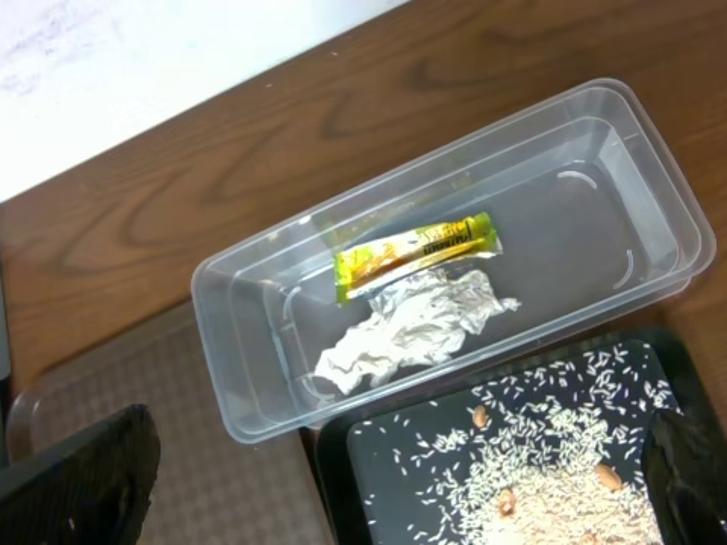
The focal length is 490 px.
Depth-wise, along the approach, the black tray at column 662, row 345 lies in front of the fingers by 229 mm.
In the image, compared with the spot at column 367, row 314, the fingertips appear lower.
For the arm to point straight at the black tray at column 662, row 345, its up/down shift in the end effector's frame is 125 mm down.
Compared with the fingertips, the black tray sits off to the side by 193 mm to the right.
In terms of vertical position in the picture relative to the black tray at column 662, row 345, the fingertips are further down.
